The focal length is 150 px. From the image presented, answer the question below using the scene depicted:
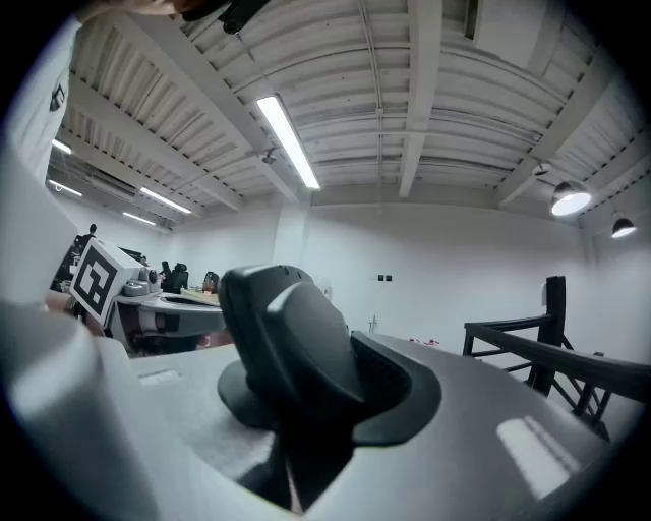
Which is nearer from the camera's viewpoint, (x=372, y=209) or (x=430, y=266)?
(x=430, y=266)

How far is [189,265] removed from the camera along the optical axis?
10.814 feet

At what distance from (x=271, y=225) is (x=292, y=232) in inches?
24.84

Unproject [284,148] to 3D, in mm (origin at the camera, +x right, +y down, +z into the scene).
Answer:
(-427, -1030, 1242)

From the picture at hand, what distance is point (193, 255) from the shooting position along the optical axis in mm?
3309

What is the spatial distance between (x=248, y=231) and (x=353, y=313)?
256.0 centimetres

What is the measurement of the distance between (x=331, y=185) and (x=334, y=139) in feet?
3.18

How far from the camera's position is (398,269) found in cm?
215.3

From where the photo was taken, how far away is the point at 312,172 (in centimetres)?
153.2

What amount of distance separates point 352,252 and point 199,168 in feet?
10.04

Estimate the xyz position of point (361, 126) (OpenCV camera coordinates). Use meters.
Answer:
(0.364, -1.482, 1.418)

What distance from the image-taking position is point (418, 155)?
1.37 metres

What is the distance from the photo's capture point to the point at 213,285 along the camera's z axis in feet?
8.00

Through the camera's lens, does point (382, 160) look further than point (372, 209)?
No

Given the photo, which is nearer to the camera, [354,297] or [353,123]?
[353,123]

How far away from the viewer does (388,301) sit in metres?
2.10

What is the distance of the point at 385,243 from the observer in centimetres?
227.1

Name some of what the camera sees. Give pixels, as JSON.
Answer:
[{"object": "calculator", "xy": [290, 340]}]
